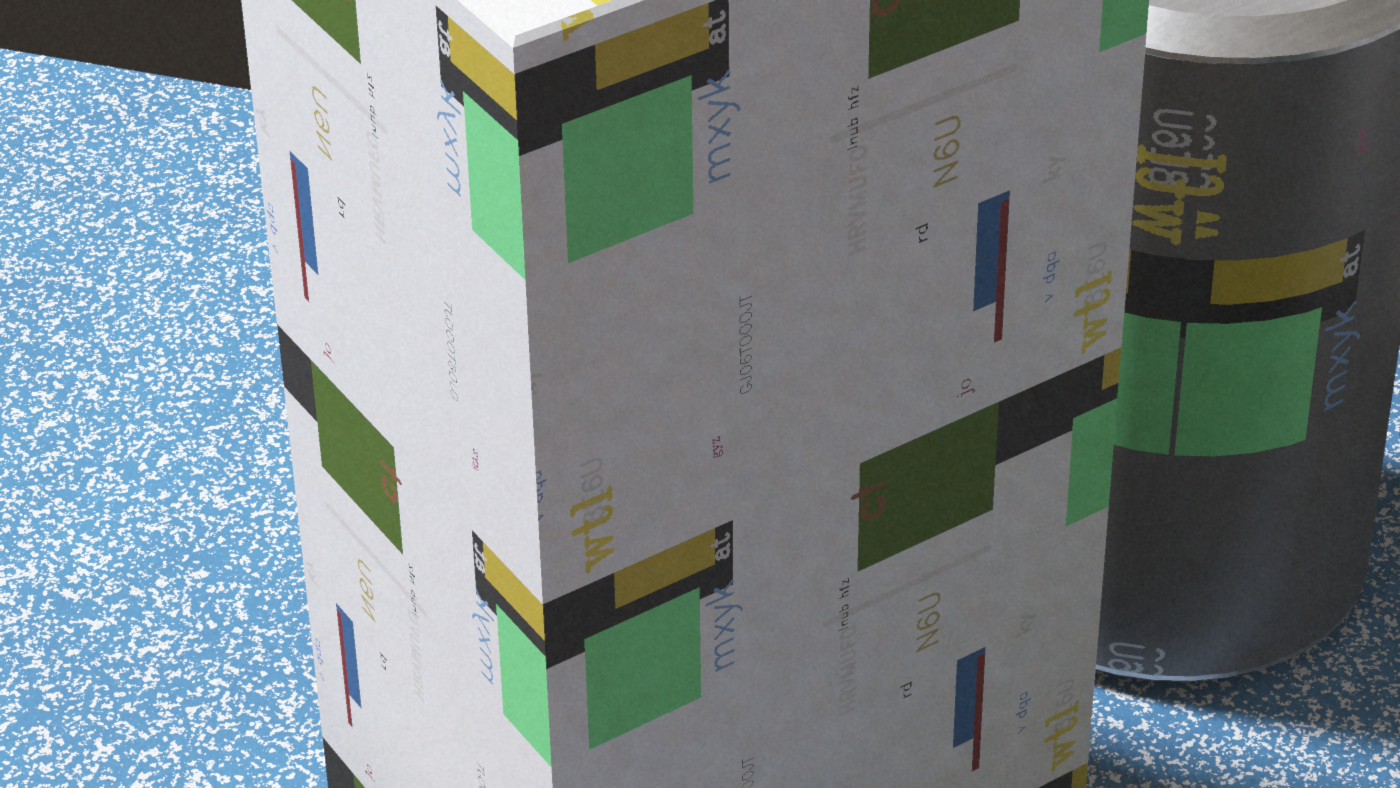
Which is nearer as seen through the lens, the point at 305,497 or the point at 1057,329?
the point at 1057,329

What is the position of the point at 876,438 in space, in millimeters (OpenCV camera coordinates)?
(21, 5, 422)

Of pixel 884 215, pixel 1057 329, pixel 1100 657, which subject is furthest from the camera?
pixel 1100 657

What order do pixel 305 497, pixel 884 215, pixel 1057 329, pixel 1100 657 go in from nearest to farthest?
pixel 884 215, pixel 1057 329, pixel 305 497, pixel 1100 657

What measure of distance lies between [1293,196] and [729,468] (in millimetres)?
113

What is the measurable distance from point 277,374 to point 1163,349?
0.579ft

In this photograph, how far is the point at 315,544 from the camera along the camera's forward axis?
0.464 meters

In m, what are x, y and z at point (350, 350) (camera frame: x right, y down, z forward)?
(-0.043, -0.005, 0.427)

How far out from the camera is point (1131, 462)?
20.22 inches

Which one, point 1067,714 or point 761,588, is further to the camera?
point 1067,714

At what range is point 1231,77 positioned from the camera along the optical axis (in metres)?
0.470

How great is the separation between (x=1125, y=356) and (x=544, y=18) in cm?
16.6

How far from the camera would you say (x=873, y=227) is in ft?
1.317

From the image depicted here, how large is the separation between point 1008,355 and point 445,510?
0.071 meters

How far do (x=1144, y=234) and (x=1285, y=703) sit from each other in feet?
0.301

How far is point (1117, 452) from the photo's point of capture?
51.4 centimetres

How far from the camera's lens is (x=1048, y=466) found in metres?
0.444

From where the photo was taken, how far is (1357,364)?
0.511 m

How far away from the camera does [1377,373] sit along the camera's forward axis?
0.518 meters

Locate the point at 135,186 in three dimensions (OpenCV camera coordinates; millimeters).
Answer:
(-105, -39, 652)

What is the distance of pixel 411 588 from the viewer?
1.439 ft

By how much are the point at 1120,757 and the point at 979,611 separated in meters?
0.088
